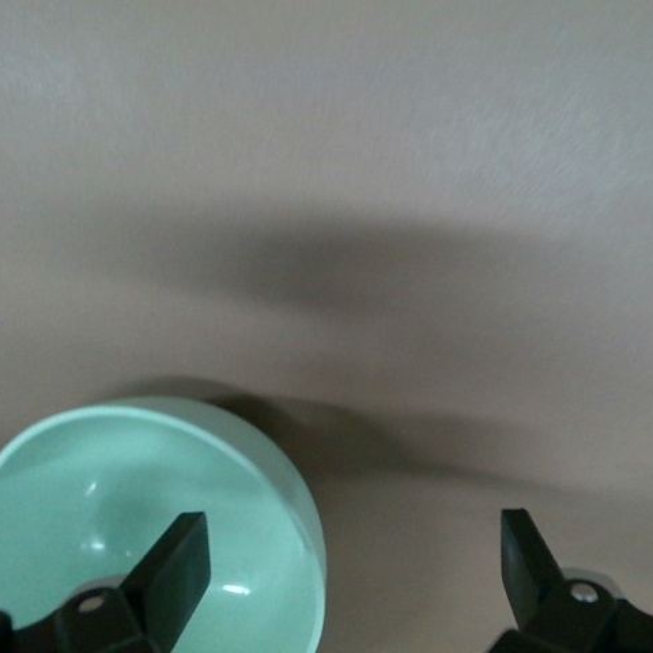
The side offset from the fingertips to the pale green bowl at (78, 497) works out to 0.126 metres to the left.
The approach depth from the fingertips to the pale green bowl at (78, 497) is about 0.064 metres.
